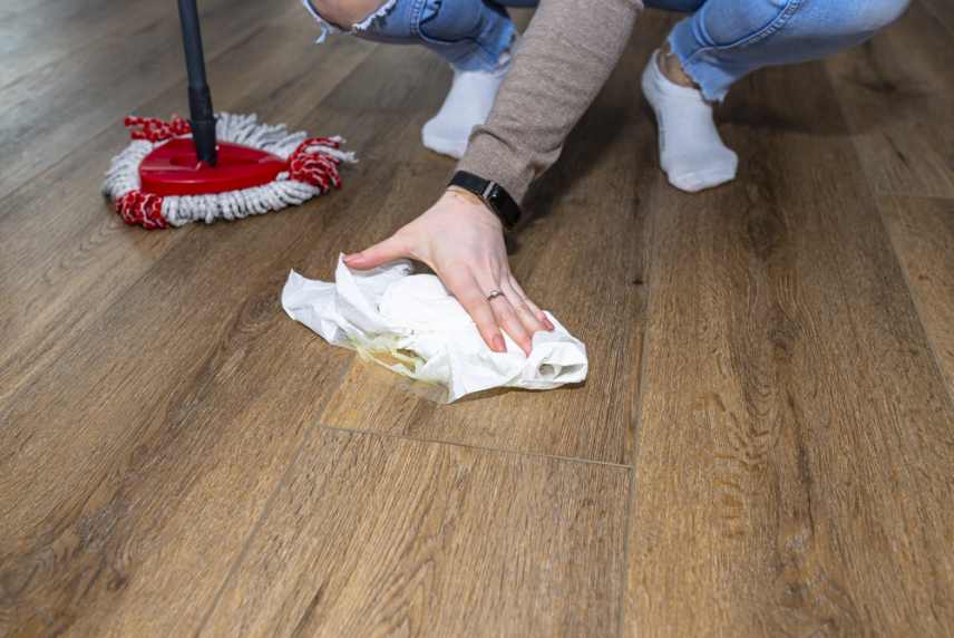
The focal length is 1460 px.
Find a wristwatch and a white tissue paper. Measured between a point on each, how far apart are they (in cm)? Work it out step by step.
Wristwatch: pixel (489, 196), depth ~ 106.9 cm
White tissue paper: pixel (427, 331), depth ~ 103.2 cm
Difference in the image plane ~ 10.8 cm
Depth difference = 106.9 - 103.2 = 3.7 cm
Straight-line distance = sqrt(difference in the image plane**2 + depth difference**2) = sqrt(10.8**2 + 3.7**2) = 11.4 cm
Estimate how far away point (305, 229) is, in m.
1.222
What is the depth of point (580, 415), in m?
0.997
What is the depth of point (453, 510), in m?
0.917
